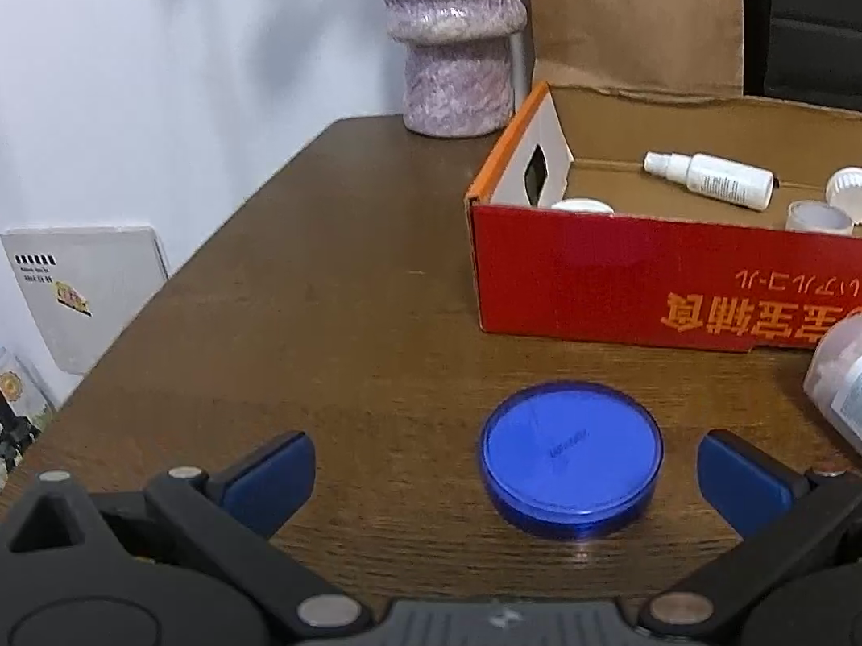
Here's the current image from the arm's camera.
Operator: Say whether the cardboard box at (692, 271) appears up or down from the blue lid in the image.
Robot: Up.
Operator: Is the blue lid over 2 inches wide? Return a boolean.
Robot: True
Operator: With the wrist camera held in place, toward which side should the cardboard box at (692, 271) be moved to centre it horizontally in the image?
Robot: Left.
